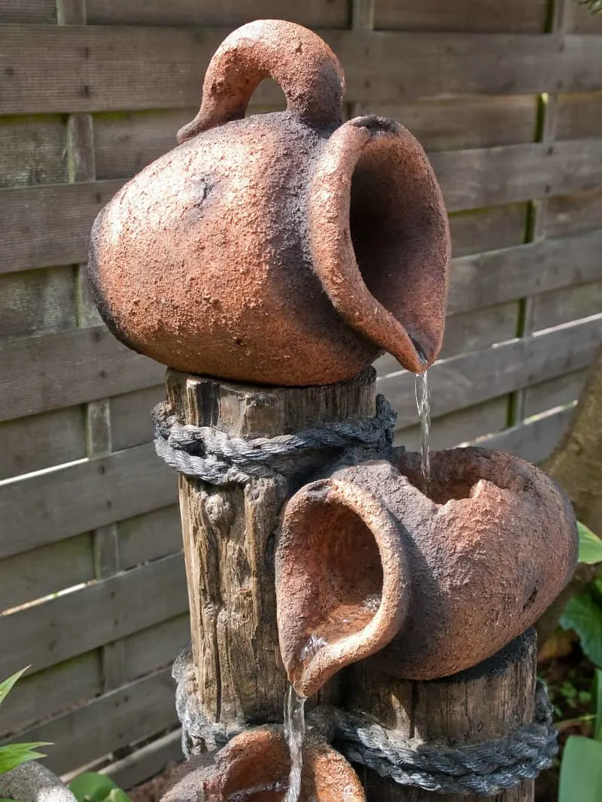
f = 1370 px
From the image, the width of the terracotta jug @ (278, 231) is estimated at 20cm.
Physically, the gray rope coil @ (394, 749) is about 23cm in length.
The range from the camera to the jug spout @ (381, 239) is 86cm.
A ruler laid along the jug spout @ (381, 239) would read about 16cm.
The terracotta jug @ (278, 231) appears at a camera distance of 78cm.
